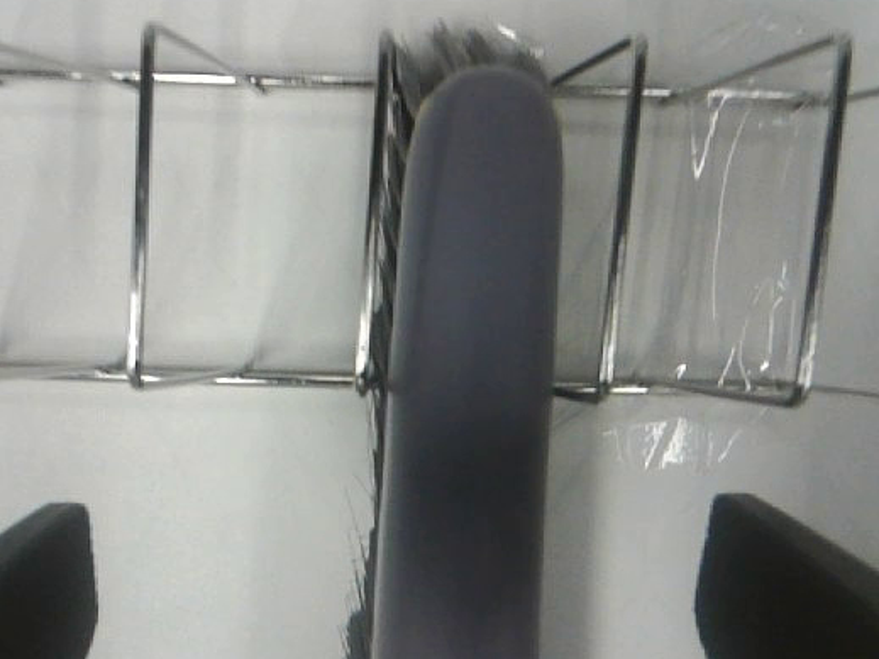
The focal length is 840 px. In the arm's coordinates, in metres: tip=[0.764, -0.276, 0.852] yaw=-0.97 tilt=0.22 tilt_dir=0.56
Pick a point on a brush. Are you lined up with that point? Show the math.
Brush: pixel (461, 387)
Going straight down, the gripper lands at: (390, 509)
Offset right in the image ≈ 0.011 m
Offset up in the image ≈ 0.020 m
Image right, in the arm's axes = (cos(yaw), sin(yaw)) = (cos(-0.97), sin(-0.97)) = (0.565, -0.825)
Image up, in the arm's axes = (-sin(yaw), cos(yaw)) = (0.825, 0.565)
Move = offset right · image right + offset up · image up = 0.011 · (0.565, -0.825) + 0.020 · (0.825, 0.565) = (0.023, 0.002) m
Goal = tip + move = (0.764, -0.276) + (0.023, 0.002) = (0.787, -0.274) m
Length of the move = √(0.023² + 0.002²) = 0.023 m
Lined up (within 0.02 m)? 0.023 ≥ 0.02, so no
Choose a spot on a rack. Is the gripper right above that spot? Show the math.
Rack: pixel (141, 199)
Going straight down, the gripper lands at: (390, 509)
Offset right in the image ≈ -0.069 m
Offset up in the image ≈ 0.051 m
Image right, in the arm's axes = (cos(yaw), sin(yaw)) = (cos(-0.97), sin(-0.97)) = (0.565, -0.825)
Image up, in the arm's axes = (-sin(yaw), cos(yaw)) = (0.825, 0.565)
Move = offset right · image right + offset up · image up = -0.069 · (0.565, -0.825) + 0.051 · (0.825, 0.565) = (0.003, 0.086) m
Goal = tip + move = (0.764, -0.276) + (0.003, 0.086) = (0.767, -0.190) m
Length of the move = √(0.003² + 0.086²) = 0.086 m
Lined up (within 0.02 m)? 0.086 ≥ 0.02, so no
